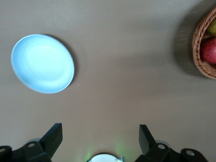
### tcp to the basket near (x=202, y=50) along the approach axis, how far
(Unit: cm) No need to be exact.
about 22 centimeters

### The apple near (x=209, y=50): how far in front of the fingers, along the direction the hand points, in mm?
about 207 millimeters

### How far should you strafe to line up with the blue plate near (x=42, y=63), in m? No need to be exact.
left: 0.21 meters

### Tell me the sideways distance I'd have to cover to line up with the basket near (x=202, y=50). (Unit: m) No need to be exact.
right: 0.28 meters

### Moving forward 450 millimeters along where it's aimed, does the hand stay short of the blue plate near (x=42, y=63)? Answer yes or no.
no

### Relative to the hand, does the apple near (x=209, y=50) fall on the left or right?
right

